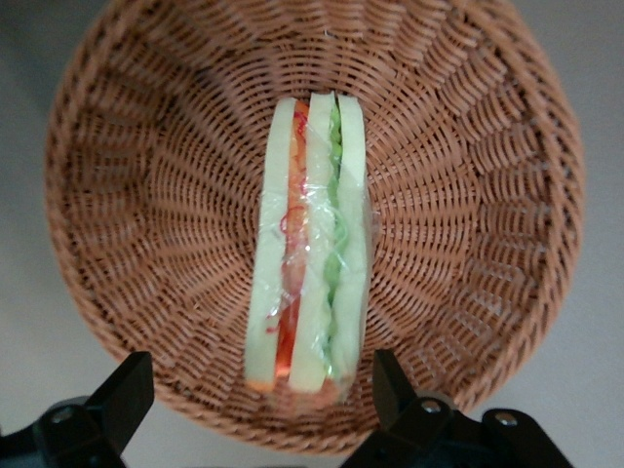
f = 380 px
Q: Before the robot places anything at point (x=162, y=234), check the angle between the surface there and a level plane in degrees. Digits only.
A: 5
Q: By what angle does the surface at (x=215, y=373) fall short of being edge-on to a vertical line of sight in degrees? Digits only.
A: 41
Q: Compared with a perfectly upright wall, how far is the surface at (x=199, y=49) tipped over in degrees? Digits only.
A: 35
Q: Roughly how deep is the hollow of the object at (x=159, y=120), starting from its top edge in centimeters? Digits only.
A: 4.8
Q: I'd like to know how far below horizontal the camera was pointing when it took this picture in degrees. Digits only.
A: 74
